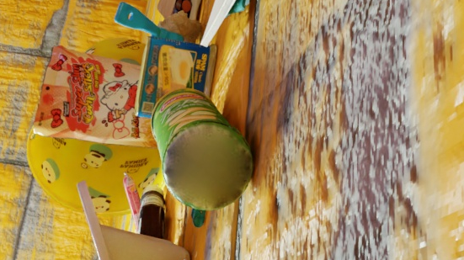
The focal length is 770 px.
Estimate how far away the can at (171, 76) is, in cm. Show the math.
Edge pixels: (161, 38), (149, 117)
Real size across the view ≈ 9.6 cm
Apparent size = √((161 − 149)² + (117 − 38)²) = 80 px
Depth = focal length × real size / apparent size = 770 × 9.6 / 80 = 92.4 cm
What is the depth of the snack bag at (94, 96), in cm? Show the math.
Edge pixels: (33, 123), (150, 123)
Real size across the view ≈ 15.9 cm
Apparent size = 150 − 33 = 117 px
Depth = focal length × real size / apparent size = 770 × 15.9 / 117 = 104.6 cm
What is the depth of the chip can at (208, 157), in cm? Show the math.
Edge pixels: (200, 91), (200, 210)
Real size across the view ≈ 10.7 cm
Apparent size = 210 − 91 = 119 px
Depth = focal length × real size / apparent size = 770 × 10.7 / 119 = 69.2 cm
